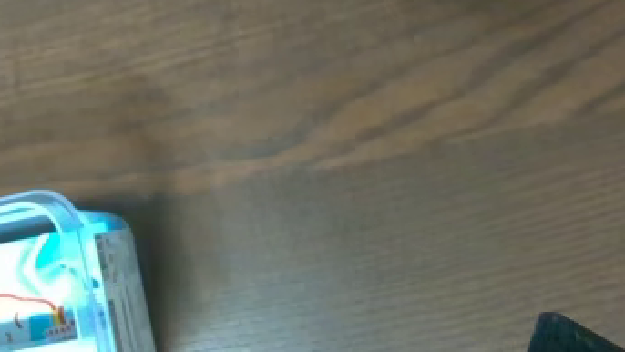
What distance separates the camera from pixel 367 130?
0.34 metres

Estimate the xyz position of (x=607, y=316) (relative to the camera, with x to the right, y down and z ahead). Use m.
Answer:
(0.147, 0.070, 0.323)

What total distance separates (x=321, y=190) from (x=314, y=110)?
45 millimetres

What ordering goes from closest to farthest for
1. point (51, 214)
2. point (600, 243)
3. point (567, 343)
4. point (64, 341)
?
point (567, 343)
point (51, 214)
point (64, 341)
point (600, 243)

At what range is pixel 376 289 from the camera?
1.085 feet

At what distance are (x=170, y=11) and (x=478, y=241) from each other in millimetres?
219

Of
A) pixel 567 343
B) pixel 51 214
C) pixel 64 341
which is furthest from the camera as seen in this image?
pixel 64 341

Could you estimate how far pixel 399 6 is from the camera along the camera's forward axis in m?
0.34

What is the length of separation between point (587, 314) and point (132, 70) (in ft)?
0.93

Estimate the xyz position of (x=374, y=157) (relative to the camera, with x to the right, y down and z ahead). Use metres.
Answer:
(0.033, -0.010, 0.334)

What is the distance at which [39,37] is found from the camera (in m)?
0.35

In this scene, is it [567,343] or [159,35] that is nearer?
[567,343]

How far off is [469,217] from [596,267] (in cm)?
6.6

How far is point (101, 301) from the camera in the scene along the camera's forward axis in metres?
0.29

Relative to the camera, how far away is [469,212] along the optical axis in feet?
1.08

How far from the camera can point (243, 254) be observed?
0.34m

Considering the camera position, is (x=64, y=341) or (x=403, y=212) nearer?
(x=64, y=341)

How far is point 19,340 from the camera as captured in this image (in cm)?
30.9

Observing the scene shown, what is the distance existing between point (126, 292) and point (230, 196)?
78mm

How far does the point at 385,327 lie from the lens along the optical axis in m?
0.33

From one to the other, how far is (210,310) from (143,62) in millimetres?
152

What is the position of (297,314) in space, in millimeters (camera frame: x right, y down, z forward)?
(-9, 76, 333)

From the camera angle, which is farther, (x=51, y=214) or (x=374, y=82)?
(x=374, y=82)
